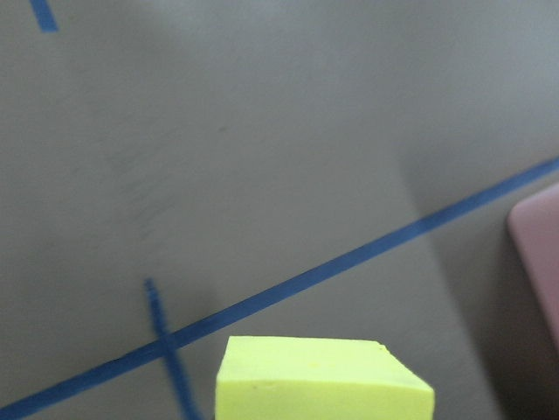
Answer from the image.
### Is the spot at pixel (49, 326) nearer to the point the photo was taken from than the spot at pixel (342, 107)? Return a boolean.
true

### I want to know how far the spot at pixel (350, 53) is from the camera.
approximately 27.7 centimetres

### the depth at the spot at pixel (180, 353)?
approximately 23.1 centimetres

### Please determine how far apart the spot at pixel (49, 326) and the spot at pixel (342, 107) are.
approximately 22.0 centimetres

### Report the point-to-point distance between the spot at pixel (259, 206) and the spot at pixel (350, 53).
approximately 12.4 centimetres

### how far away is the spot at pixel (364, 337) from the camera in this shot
approximately 25.0 centimetres

